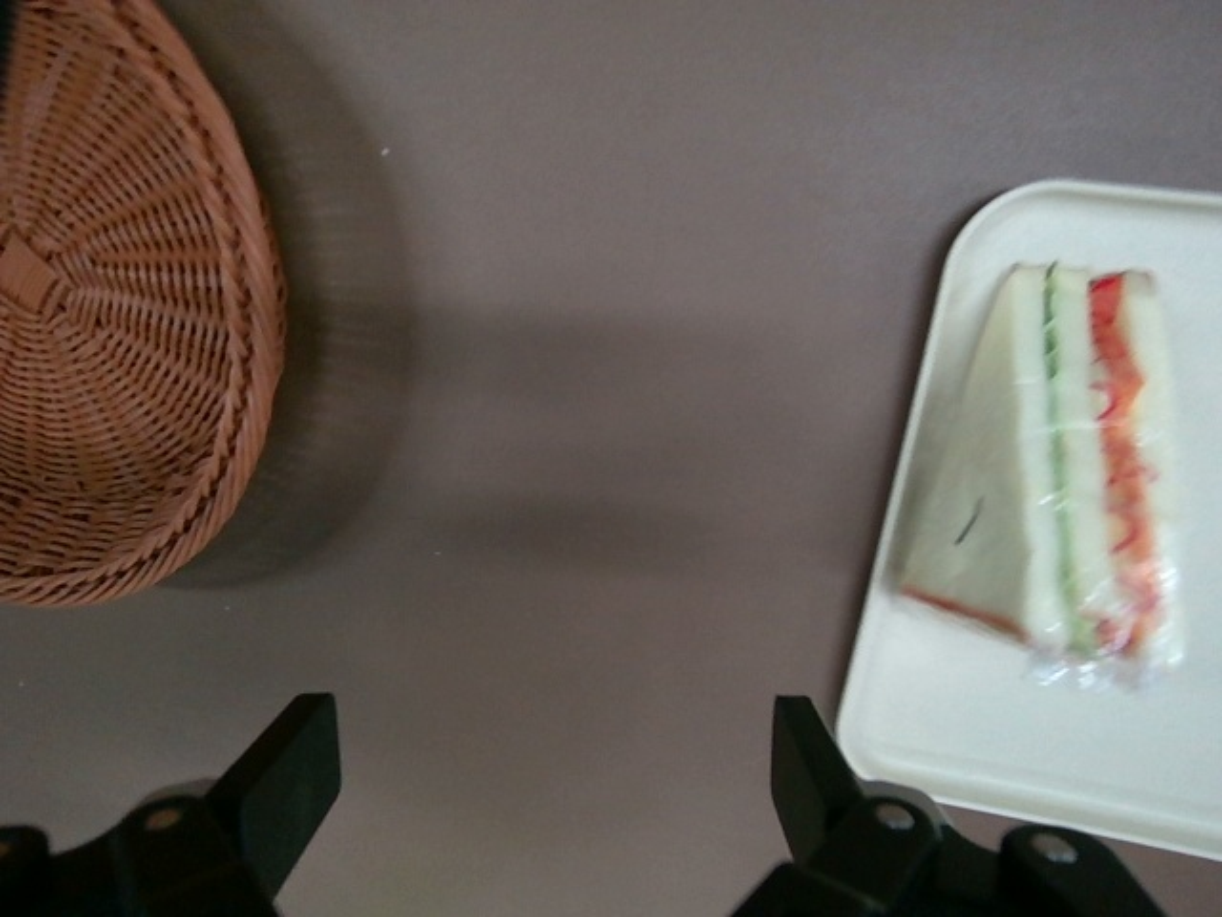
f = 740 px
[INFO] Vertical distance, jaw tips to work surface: 17.3 centimeters.
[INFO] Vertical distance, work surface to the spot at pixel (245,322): 5.6 centimeters.
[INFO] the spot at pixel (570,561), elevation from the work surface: 0.0 centimeters.
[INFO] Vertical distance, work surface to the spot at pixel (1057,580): 9.7 centimeters.
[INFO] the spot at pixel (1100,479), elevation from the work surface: 7.3 centimeters.
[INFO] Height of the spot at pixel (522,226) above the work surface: 0.0 centimeters.
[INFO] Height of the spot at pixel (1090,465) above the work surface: 7.0 centimeters.
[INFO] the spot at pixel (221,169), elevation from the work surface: 5.5 centimeters.
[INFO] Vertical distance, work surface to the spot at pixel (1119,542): 8.9 centimeters.
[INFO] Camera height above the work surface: 30.8 centimeters.
